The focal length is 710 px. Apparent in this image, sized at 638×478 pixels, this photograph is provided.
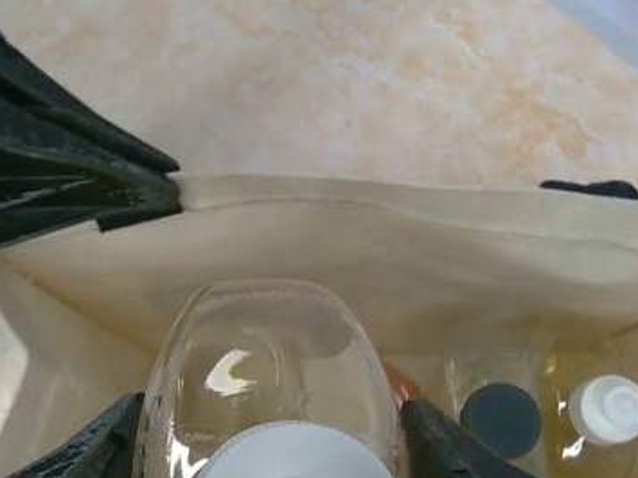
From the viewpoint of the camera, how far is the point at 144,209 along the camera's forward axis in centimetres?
27.9

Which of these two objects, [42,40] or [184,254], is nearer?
[184,254]

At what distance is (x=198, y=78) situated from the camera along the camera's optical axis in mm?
579

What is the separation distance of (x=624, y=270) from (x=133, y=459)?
0.809 feet

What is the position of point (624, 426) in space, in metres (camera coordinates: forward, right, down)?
(0.305, 0.134, 0.083)

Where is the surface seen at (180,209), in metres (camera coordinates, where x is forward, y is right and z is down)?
(0.287, -0.056, -0.012)

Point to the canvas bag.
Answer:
[444, 256]

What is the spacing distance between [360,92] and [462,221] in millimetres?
293

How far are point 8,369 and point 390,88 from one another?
36.3 cm

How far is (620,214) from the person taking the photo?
27.7cm

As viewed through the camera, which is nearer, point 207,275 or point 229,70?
point 207,275

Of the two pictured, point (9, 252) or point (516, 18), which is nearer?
point (9, 252)

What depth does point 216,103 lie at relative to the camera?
0.570 m

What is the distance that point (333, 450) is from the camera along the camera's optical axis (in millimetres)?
102

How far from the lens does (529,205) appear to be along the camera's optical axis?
0.924ft

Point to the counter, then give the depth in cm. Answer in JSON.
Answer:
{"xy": [319, 31], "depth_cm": 58.7}

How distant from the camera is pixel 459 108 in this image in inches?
22.04

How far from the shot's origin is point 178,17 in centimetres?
59.8

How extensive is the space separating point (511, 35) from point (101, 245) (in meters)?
0.407
